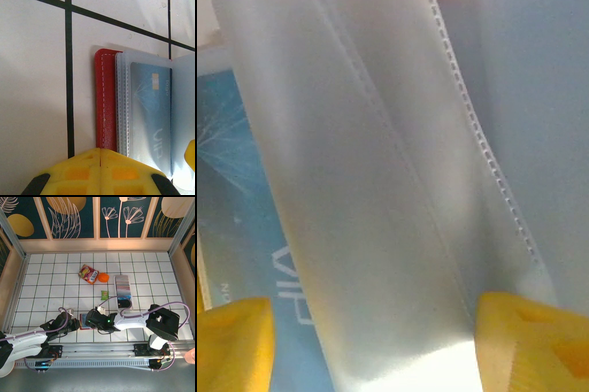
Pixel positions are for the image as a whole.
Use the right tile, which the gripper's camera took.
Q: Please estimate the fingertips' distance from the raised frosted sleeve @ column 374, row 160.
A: That's about 3 centimeters.
